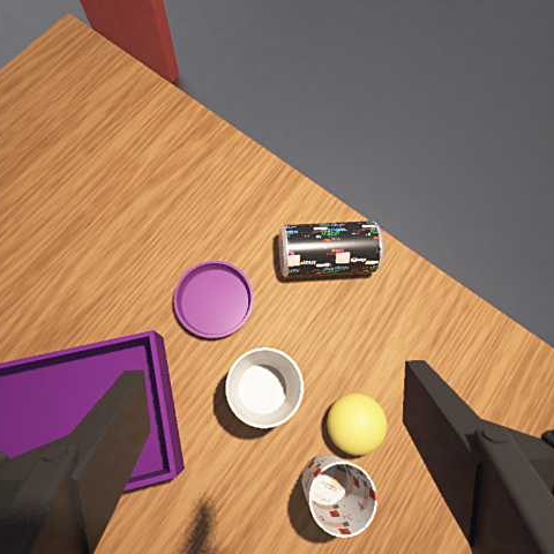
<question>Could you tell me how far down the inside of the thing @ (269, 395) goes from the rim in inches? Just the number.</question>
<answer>3.4</answer>
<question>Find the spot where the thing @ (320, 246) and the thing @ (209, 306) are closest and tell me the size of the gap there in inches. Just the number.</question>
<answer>1.6</answer>
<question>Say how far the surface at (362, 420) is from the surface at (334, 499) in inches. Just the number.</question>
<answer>4.4</answer>
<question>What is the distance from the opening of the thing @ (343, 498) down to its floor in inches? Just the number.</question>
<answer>3.9</answer>
